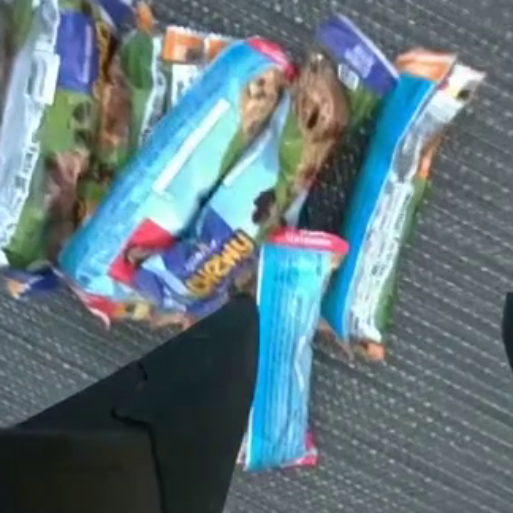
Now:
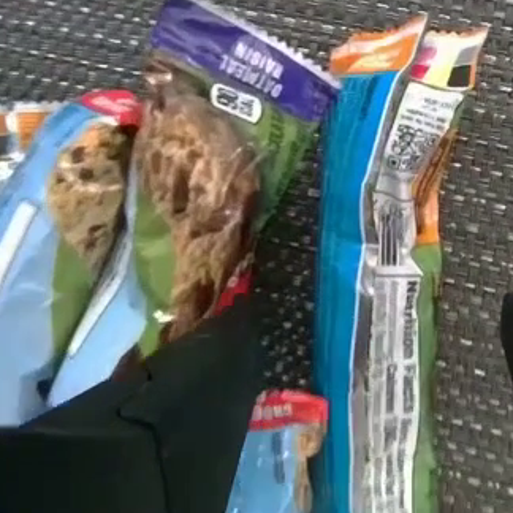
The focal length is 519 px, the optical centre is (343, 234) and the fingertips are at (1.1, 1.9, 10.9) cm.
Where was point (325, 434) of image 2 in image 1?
[343, 259]
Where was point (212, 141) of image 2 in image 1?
[334, 96]
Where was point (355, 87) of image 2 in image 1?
[407, 82]
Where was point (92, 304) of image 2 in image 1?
[240, 161]
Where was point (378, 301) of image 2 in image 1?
[389, 199]
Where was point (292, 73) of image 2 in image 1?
[377, 66]
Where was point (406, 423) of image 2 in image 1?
[384, 267]
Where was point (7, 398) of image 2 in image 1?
[189, 200]
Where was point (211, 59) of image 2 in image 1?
[342, 50]
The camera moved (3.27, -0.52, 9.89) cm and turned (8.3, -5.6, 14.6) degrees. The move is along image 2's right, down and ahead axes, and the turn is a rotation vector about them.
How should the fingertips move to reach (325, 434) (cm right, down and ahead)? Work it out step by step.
In image 1: (343, 259)
Lens distortion: small
With the camera's turn undone = (343, 259) rotated by (-8.3, 5.6, -14.6) degrees = (410, 328)
Disparity in y = 328 - 434 = -106 px
Pixels from centre = 328 - 234 = 94 px
Depth = (focal length * move down - pixels from centre * move ahead) / disparity = (519 * (-0.52) - 94 * 9.89) / (-106) = (-269.88 - 929.66) / (-106) = -1199.54 / (-106) = 11.3 cm
Right of the camera = (x - centre x) * depth / focal length = (325 - 343) * 11.3 / 519 = -0.4 cm
Down from the camera = (y - centre y) * depth / focal length = (434 - 234) * 11.3 / 519 = 4.4 cm
Offset = (right, down, depth) - fingertips = (-0.4, 4.4, 11.3) - (1.1, 1.9, 10.9) = (-1.5, 2.5, 0.4) cm
Is that point where the fingertips would close? no
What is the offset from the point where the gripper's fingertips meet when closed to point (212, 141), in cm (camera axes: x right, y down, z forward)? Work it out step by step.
In image 1: (334, 96)
Lens distortion: small
With the camera's turn undone = (334, 96) rotated by (-8.3, 5.6, -14.6) degrees = (360, 173)
Disparity in x = 360 - 212 = 148 px
Pixels from centre = 360 - 343 = 17 px
Depth = (focal length * move right - pixels from centre * move ahead) / disparity = (519 * 3.27 - 17 * 9.89) / 148 = (1697.13 - 168.13) / 148 = 1529 / 148 = 10.3 cm
Right of the camera = (x - centre x) * depth / focal length = (212 - 343) * 10.3 / 519 = -2.6 cm
Down from the camera = (y - centre y) * depth / focal length = (141 - 234) * 10.3 / 519 = -1.8 cm
Offset = (right, down, depth) - fingertips = (-2.6, -1.8, 10.3) - (1.1, 1.9, 10.9) = (-3.7, -3.7, -0.6) cm
Is that point where the fingertips would close? no
